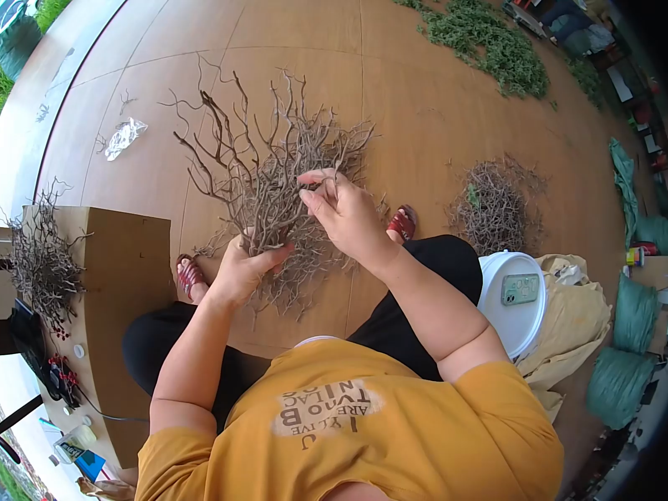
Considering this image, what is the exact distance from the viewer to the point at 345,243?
0.30 m

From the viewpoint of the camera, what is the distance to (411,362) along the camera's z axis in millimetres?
396

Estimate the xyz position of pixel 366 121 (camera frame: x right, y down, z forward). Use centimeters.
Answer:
(12.6, -45.9, 83.8)

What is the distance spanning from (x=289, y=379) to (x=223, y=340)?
0.12 meters

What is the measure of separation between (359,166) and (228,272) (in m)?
0.65

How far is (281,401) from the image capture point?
0.26 meters

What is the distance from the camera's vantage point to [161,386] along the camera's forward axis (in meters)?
0.27

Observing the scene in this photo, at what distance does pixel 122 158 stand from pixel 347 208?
3.270ft

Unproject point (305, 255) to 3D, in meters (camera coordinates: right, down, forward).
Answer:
(-0.087, 0.015, 0.794)

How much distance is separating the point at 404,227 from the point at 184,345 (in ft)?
2.29

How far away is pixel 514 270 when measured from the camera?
56.1 centimetres

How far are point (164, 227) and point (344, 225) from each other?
481 mm

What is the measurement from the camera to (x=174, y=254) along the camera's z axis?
75.5cm

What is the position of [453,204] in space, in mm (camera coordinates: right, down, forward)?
(452, -168, 880)

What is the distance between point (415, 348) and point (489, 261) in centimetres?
37.3

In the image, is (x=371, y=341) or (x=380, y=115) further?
(x=380, y=115)

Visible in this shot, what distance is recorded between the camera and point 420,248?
0.44 metres

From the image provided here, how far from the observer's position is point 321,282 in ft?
2.67

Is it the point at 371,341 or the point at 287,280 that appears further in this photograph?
the point at 287,280

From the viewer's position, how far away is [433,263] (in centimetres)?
41.3
